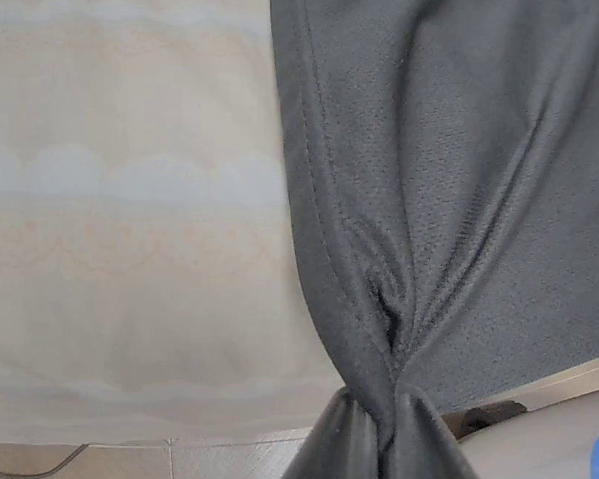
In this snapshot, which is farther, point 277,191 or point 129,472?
point 129,472

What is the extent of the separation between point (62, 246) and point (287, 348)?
0.234ft

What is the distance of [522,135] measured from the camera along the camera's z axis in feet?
0.432

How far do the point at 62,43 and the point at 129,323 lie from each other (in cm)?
10.5

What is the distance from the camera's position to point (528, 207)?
12.1 cm

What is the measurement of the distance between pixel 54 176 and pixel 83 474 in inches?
19.32

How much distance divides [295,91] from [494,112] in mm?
79

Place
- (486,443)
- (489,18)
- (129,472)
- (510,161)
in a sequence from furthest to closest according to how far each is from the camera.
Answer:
(129,472), (486,443), (489,18), (510,161)

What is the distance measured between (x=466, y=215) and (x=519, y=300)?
0.115 feet

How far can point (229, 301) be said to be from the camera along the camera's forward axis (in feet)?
0.360

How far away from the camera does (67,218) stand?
10.4cm

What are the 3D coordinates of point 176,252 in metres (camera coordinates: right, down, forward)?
(-0.034, 0.004, 0.107)

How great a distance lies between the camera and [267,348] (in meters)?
0.116

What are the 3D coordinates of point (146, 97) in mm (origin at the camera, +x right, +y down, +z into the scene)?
(-52, -45, 119)

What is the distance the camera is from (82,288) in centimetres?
10.4

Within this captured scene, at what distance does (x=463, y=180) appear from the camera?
0.119m

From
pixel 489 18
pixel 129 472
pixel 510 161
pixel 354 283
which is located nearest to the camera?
pixel 354 283

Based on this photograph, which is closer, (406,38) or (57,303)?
(57,303)

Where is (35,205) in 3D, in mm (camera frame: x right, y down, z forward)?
(-77, -8, 103)

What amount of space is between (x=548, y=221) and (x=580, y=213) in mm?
19

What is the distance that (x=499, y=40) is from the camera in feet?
0.494

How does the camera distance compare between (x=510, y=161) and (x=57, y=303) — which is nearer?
(x=57, y=303)

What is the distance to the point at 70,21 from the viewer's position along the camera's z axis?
12.9 cm
